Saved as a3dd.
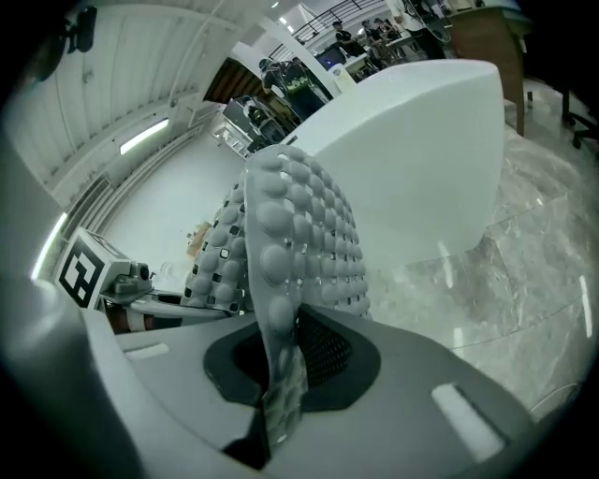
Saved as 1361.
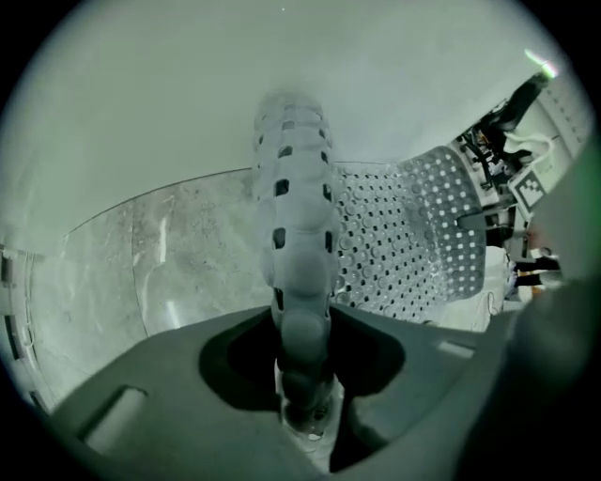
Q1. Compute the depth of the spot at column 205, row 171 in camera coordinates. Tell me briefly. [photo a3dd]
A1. 374cm or so.

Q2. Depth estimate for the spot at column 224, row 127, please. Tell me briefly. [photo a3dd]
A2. Looks like 424cm.

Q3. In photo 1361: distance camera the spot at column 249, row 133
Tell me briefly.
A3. 15cm or so.

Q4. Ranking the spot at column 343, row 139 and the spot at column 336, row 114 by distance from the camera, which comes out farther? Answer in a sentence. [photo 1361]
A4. The farther one is the spot at column 343, row 139.

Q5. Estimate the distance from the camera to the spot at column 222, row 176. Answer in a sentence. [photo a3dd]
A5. I'd say 414cm.

